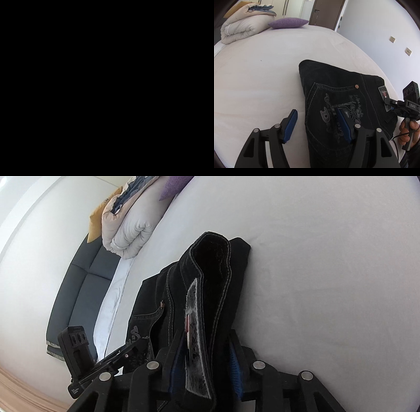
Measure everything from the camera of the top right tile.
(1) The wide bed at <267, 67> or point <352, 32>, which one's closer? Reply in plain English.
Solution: Of the wide bed at <267, 67> and point <352, 32>, the one nearer the lens is the wide bed at <267, 67>.
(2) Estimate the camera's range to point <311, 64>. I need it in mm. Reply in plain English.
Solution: Point <311, 64> lies at roughly 179 mm from the camera.
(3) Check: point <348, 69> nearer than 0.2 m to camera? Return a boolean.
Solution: False
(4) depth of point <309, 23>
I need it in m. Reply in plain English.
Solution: The camera sees point <309, 23> at a depth of 2.260 m.
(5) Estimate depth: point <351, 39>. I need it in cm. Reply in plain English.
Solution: From the lens, point <351, 39> is about 183.2 cm away.
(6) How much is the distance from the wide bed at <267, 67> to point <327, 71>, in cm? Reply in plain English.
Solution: A string stretched from the wide bed at <267, 67> to point <327, 71> would measure 18.1 cm.
